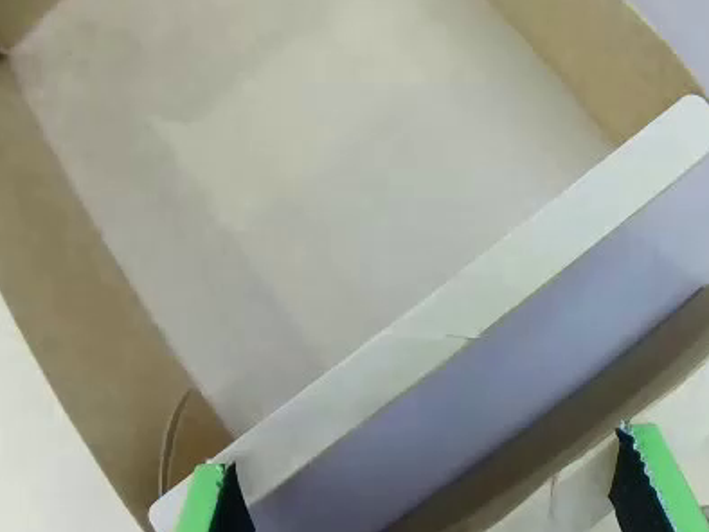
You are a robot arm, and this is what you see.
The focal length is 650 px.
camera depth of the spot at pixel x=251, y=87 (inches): 10
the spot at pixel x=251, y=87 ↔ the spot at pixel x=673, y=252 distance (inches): 7
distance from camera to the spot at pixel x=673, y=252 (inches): 9
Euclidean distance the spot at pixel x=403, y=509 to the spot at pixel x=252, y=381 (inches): 3
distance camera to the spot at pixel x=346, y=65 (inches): 10
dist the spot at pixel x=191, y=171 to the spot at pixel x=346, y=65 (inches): 3
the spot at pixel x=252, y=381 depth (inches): 10
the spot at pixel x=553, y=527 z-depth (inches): 5
